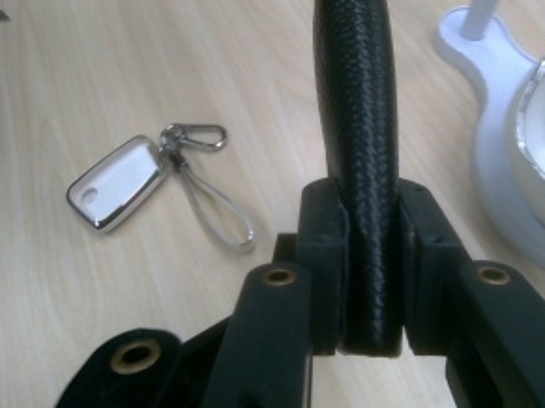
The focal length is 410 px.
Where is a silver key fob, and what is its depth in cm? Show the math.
Location: (117, 184)
Opposite edges: (82, 217), (155, 144)
Size in pixels = sqrt((155 - 82)^2 + (217 - 144)^2) = 103 px
Physical size: about 6.7 cm
Depth = focal length * physical size / size in pixels = 410 * 6.7 / 103 = 26.7 cm
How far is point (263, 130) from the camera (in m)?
0.306
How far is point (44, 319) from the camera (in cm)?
24.6
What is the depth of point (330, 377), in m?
0.235
